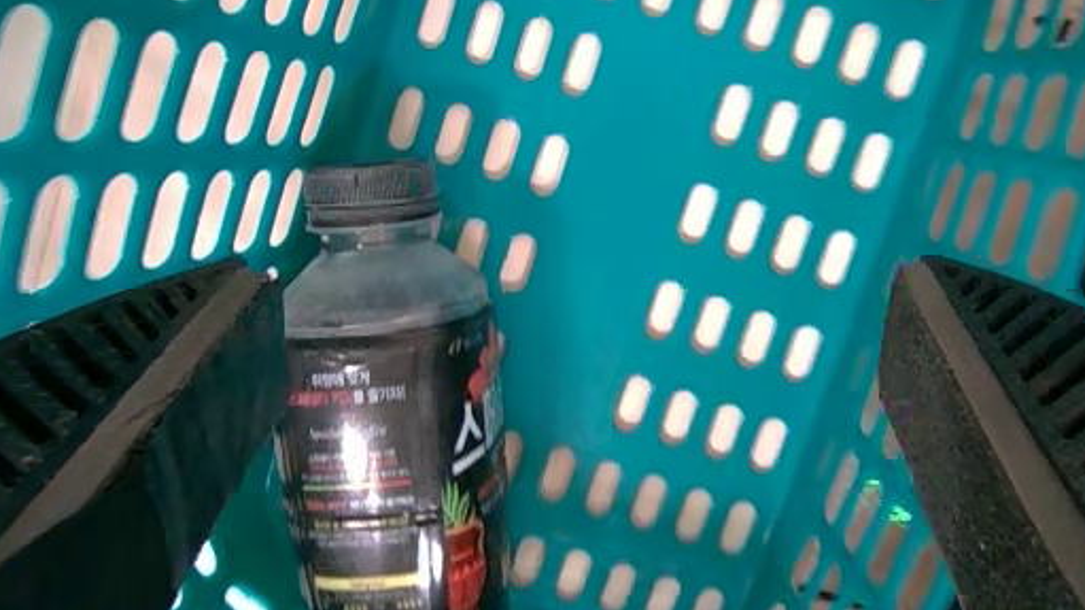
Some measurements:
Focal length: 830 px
Teleop here, how wide is the cap so I can set the jaws? Reply in plain English.
=> Looks like 1.8 cm.
longest dimension the cap
Reply in plain English.
=> 3.9 cm, roughly.
please estimate depth for the cap
Reply in plain English.
=> Somewhere near 24.3 cm.
